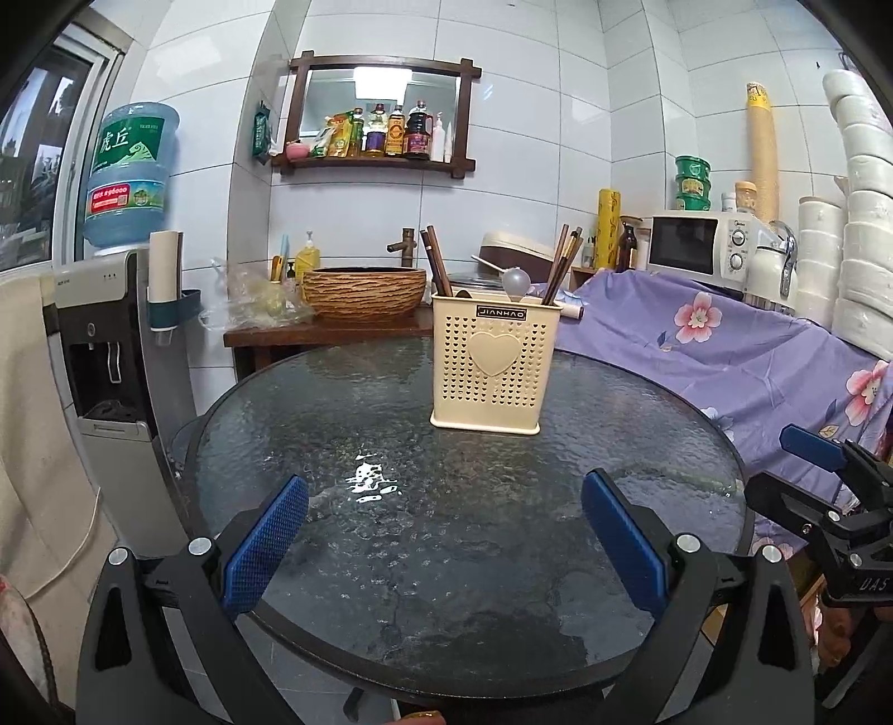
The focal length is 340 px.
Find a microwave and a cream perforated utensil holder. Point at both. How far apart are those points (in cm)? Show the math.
Microwave: at (698, 243), depth ≈ 82.9 cm
Cream perforated utensil holder: at (493, 366), depth ≈ 37.9 cm
Offset across the image ≈ 87.7 cm
Depth offset = 82.9 − 37.9 = 45.0 cm
Total distance = √(offset across the image² + depth offset²) = √(87.7² + 45.0²) = 98.6 cm
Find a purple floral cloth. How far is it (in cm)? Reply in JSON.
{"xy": [726, 346], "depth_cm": 65.8}
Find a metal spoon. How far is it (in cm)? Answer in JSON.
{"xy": [517, 280], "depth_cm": 40.8}
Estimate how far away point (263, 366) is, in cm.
86.1
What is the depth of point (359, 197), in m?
1.15
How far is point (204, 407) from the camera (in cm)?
89.3
